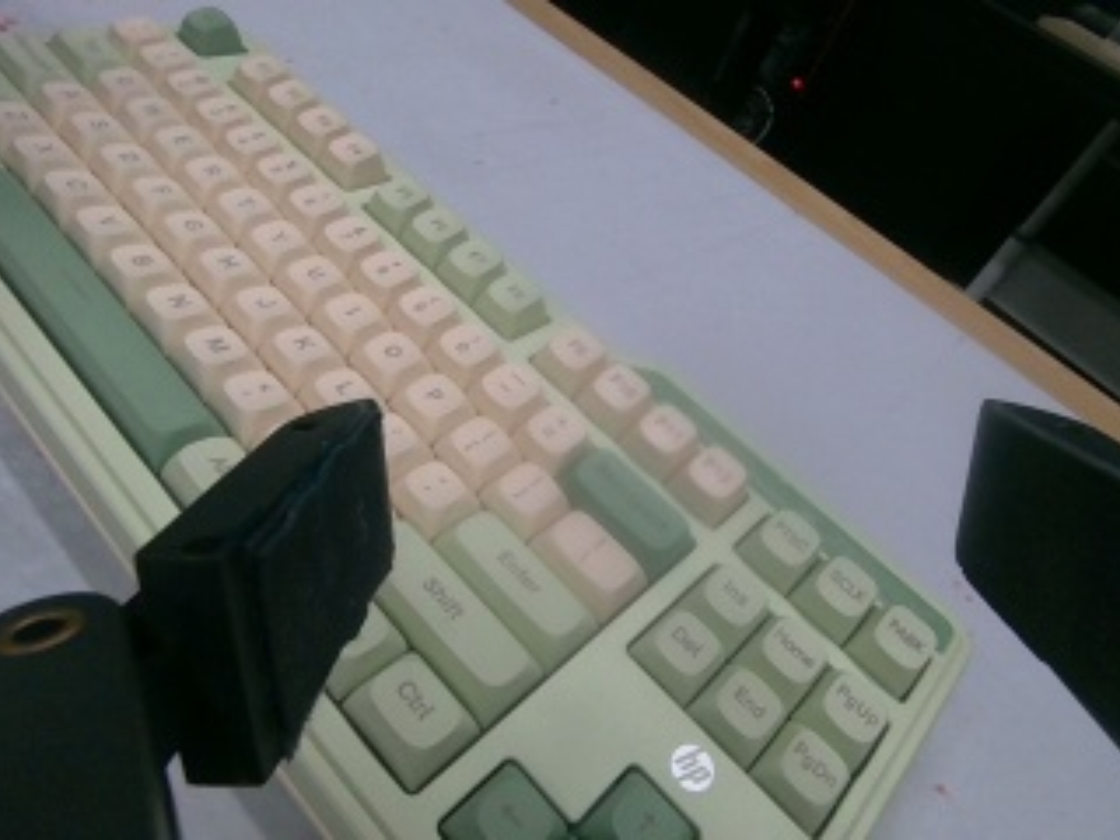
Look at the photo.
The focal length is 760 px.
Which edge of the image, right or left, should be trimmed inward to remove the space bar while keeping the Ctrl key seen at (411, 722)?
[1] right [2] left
[2]

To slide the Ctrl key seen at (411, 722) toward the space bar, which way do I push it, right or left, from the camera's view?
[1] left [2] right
[1]

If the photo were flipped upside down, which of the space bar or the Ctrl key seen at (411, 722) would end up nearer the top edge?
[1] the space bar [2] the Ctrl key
[2]

